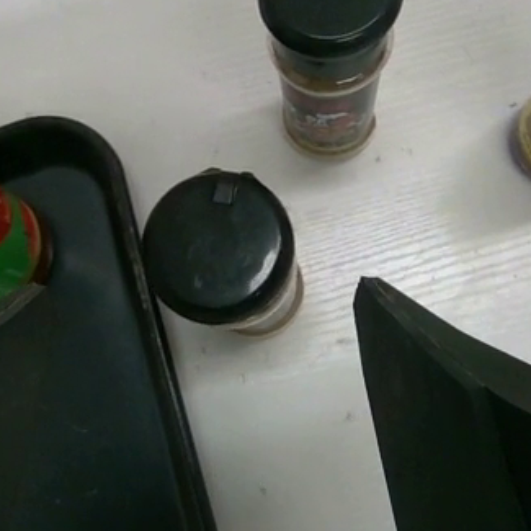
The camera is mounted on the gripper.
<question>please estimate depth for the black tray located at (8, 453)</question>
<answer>Approximately 12.0 cm.</answer>
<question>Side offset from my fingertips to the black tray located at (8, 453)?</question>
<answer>3.6 cm left.</answer>
